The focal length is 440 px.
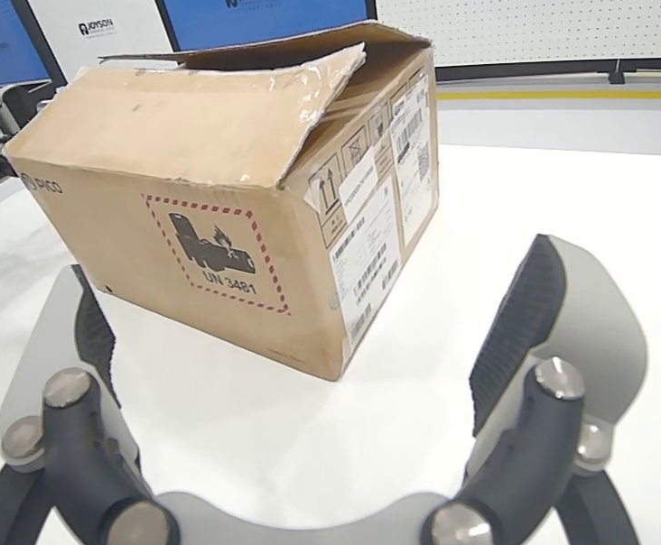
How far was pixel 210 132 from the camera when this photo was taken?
0.264 m

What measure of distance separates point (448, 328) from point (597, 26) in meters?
2.360

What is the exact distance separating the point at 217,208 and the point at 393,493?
194mm

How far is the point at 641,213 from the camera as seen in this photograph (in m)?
0.402

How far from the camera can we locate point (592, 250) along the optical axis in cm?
38.1

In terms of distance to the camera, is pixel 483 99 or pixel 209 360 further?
pixel 483 99

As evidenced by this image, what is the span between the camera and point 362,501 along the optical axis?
27.1 cm

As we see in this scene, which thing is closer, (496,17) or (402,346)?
(402,346)

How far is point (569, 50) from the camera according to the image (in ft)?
6.866

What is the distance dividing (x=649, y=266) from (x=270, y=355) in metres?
0.316

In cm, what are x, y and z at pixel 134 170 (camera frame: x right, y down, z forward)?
(-12.3, -5.9, 26.5)

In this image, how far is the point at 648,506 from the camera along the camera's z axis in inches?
9.47

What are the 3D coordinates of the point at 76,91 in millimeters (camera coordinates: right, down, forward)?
(-227, -155, 363)

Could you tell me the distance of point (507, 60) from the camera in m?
2.234

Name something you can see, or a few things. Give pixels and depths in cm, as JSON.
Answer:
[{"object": "box", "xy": [190, 215], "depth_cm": 26.7}]

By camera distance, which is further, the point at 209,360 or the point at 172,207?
the point at 209,360

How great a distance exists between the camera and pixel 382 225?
34.5 centimetres

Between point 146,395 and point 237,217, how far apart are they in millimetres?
193
